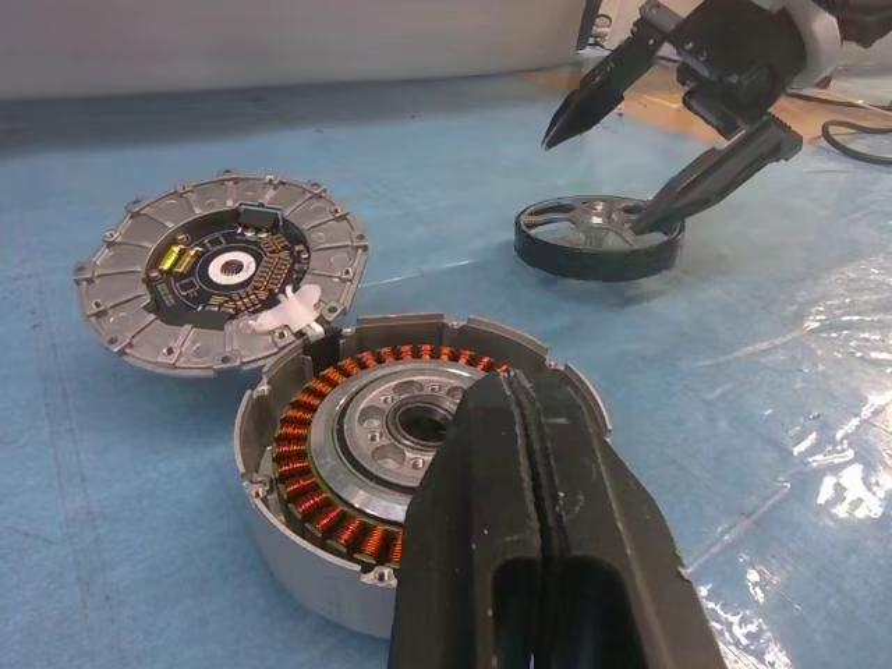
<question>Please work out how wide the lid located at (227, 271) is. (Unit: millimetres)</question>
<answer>94mm</answer>
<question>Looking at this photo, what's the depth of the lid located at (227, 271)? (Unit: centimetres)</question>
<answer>19.1cm</answer>
